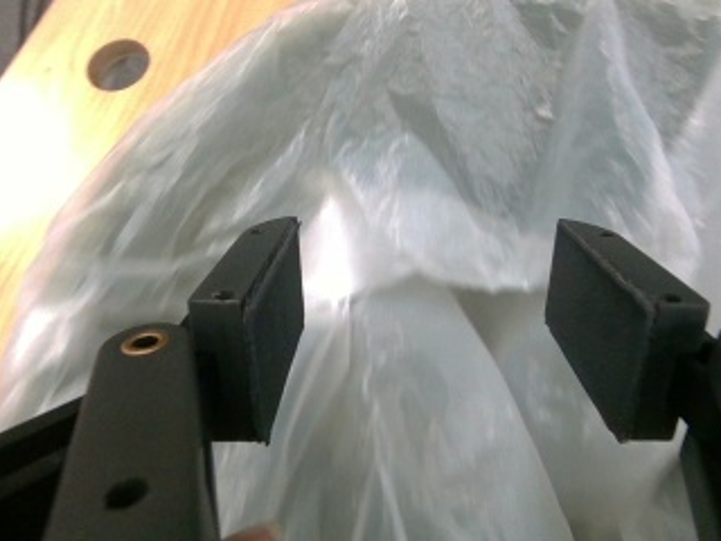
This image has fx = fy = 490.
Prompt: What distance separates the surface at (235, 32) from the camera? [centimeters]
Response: roughly 38.9 cm

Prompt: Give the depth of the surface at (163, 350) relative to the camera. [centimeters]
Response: roughly 7.5 cm

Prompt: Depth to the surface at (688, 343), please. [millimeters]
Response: roughly 74 mm

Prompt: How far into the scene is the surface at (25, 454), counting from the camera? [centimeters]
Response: roughly 7.1 cm

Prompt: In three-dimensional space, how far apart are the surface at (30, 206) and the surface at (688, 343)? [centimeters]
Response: roughly 40.4 cm

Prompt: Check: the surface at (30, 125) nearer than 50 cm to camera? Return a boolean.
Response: true

